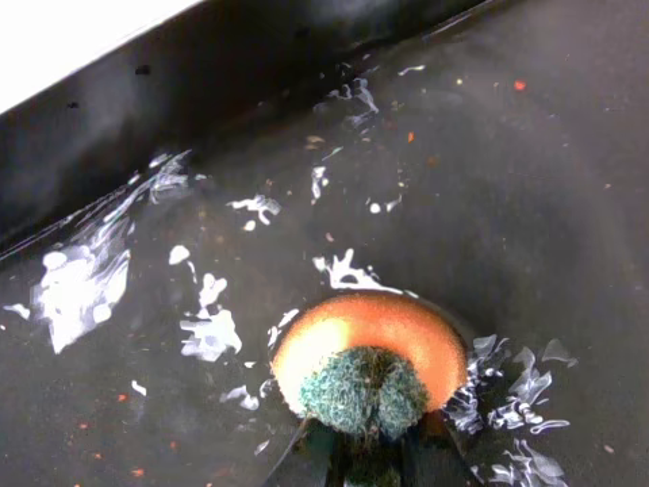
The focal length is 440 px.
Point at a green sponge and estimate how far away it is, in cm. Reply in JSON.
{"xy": [358, 410], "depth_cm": 7.5}
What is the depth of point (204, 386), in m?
0.109
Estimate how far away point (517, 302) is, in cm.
10.4
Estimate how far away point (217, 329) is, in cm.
10.7
